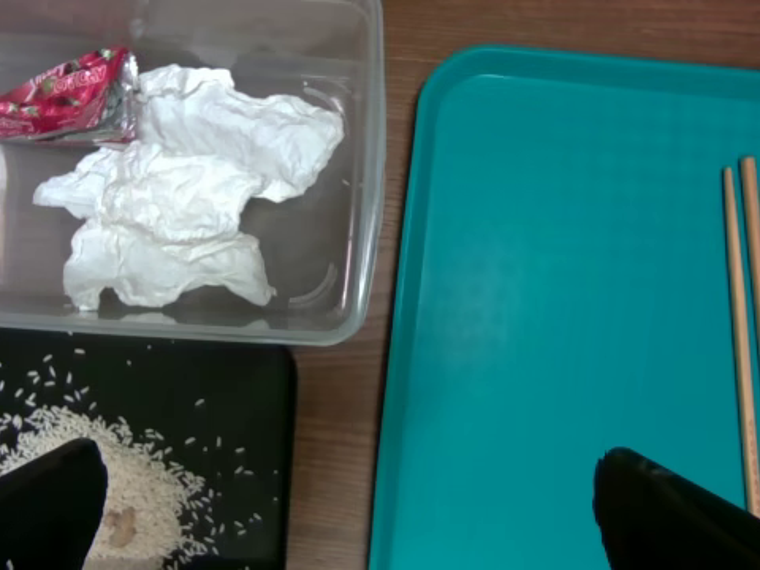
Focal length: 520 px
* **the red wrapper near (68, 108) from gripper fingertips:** 31.8 cm
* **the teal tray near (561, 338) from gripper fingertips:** 29.0 cm
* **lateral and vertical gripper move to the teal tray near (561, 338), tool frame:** right: 14.1 cm, down: 11.2 cm
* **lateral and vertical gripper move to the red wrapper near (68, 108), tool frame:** left: 17.7 cm, up: 3.2 cm
